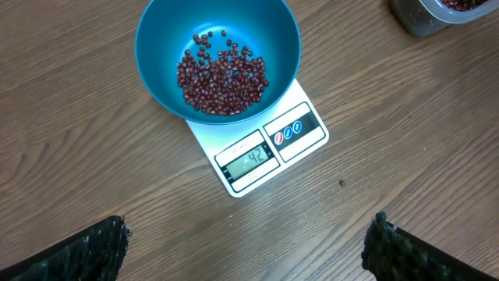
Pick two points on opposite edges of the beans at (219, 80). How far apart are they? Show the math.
Physical size ≈ 10.3 cm
Edge pixels: (182, 89), (264, 70)
Size in pixels = √((264 - 182)² + (89 - 70)²) = 84 px
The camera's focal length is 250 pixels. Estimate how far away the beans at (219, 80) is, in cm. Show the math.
Depth = focal length × physical size / size in pixels = 250 × 10.3 / 84 = 30.7 cm
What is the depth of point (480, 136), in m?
0.36
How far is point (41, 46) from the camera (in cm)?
35.0
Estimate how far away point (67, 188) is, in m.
0.32
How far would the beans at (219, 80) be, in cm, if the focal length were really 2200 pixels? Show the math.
Depth = focal length × physical size / size in pixels = 2200 × 10.3 / 84 = 269.8 cm
